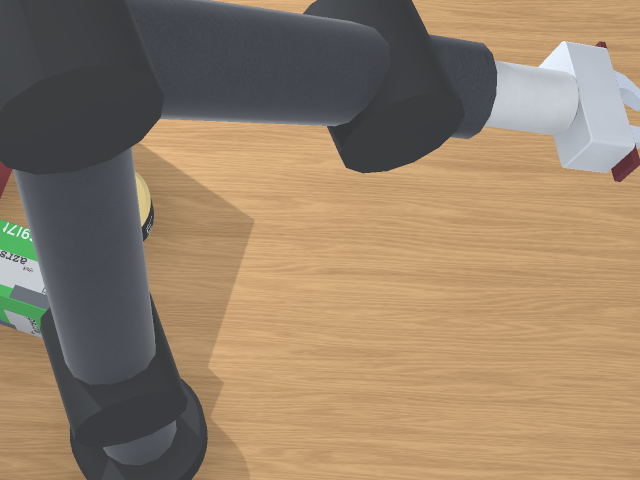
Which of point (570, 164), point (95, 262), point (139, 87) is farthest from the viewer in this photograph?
point (570, 164)

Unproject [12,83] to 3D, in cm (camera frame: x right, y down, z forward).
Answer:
(-13.4, -6.8, 61.1)

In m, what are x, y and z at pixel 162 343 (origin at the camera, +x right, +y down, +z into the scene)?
(-0.111, 0.073, 0.990)

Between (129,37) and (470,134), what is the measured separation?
32.5 cm

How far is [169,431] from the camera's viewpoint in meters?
1.100

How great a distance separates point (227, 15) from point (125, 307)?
0.218 meters

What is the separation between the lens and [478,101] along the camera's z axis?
0.882 m

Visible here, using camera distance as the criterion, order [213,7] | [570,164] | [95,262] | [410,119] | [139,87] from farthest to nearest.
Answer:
[570,164]
[410,119]
[95,262]
[213,7]
[139,87]

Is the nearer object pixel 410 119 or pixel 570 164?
pixel 410 119

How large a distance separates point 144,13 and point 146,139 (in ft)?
2.031

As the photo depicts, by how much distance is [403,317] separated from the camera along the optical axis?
47.48 inches

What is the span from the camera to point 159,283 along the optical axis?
1222mm

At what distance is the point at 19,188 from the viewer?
29.70 inches

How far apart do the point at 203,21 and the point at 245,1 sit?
660 millimetres

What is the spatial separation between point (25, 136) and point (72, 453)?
567 millimetres

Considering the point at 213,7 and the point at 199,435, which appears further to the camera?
the point at 199,435

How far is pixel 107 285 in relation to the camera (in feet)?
2.703

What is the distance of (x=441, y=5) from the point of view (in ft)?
4.437

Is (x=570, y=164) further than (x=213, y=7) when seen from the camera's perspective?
Yes

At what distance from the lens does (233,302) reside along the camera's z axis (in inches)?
47.77

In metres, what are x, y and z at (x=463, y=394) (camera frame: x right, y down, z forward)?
(0.120, 0.130, 1.174)

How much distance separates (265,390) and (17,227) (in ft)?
0.812

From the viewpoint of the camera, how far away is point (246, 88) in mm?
737
